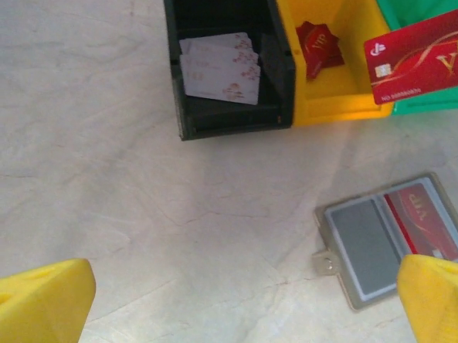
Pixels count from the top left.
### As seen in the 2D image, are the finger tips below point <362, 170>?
Yes.

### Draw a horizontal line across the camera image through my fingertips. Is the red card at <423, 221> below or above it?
Above.

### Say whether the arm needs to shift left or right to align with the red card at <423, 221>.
right

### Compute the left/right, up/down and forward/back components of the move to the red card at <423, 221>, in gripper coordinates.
19.7 centimeters right, 13.3 centimeters down and 19.6 centimeters forward.

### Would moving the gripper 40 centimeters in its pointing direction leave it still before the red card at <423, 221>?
No.

